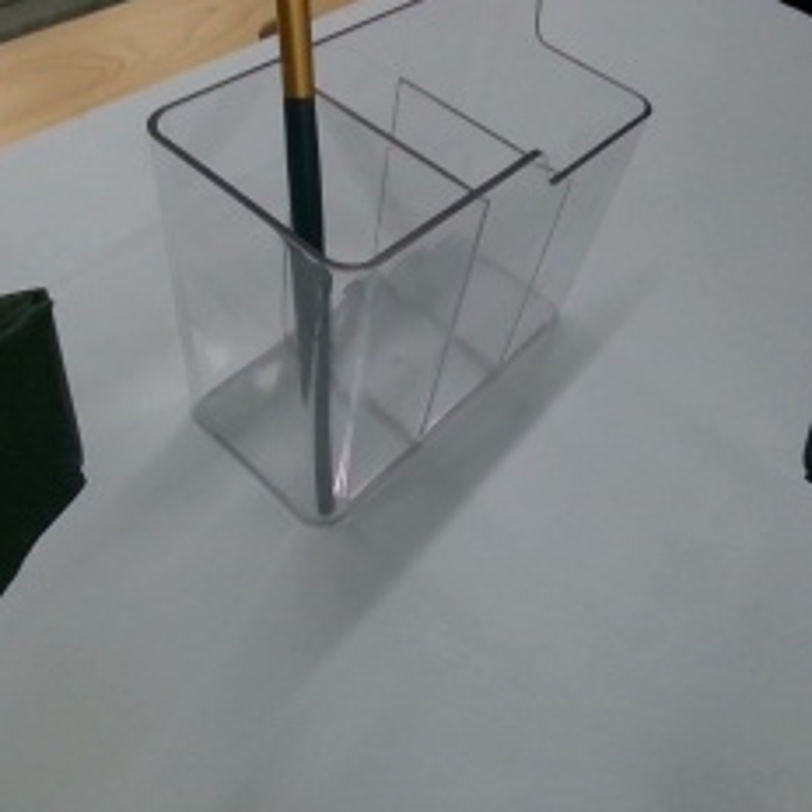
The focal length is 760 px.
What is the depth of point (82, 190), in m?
0.29
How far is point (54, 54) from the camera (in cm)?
37.4
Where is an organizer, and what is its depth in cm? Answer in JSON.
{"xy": [351, 334], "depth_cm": 15.0}
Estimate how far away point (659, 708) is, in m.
0.20
